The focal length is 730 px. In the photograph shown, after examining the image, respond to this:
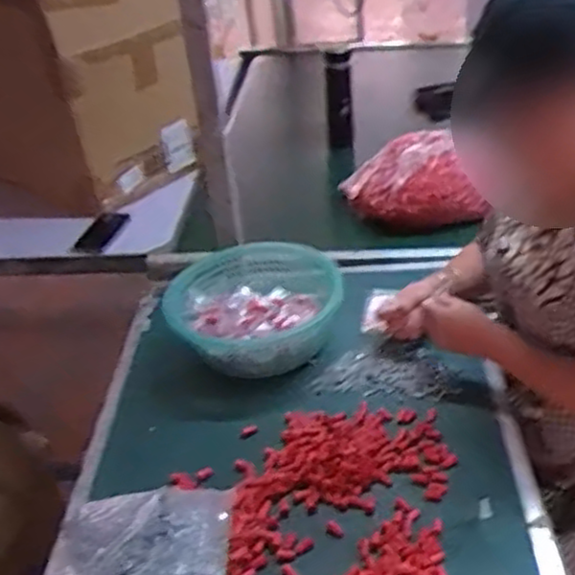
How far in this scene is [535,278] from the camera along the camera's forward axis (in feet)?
3.23

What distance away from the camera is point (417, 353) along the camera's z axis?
113.1 centimetres

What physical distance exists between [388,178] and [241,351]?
585mm

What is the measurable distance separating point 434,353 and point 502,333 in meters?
0.11

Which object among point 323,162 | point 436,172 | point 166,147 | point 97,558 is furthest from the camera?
point 323,162

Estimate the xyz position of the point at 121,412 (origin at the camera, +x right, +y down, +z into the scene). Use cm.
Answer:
(-23.8, 18.1, 106.8)

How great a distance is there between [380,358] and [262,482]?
0.996 ft

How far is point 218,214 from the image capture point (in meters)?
1.44

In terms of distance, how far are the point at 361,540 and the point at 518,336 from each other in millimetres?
402

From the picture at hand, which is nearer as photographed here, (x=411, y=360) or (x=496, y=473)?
(x=496, y=473)

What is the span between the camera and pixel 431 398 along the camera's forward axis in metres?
1.06

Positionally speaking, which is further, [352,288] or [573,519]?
[352,288]

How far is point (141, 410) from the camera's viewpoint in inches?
42.08

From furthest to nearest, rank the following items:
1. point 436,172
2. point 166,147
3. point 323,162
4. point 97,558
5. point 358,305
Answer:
point 323,162
point 166,147
point 436,172
point 358,305
point 97,558

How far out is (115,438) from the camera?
1.04 metres

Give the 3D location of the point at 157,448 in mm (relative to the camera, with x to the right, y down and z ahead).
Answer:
(-183, 228, 1038)

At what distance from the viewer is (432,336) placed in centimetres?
111.7

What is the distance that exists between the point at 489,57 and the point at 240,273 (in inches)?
24.20

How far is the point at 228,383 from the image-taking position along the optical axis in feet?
3.74

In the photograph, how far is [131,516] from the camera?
2.778 feet

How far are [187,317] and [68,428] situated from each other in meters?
0.69

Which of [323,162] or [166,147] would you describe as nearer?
[166,147]

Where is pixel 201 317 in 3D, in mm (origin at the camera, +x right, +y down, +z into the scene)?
(-131, 48, 1145)
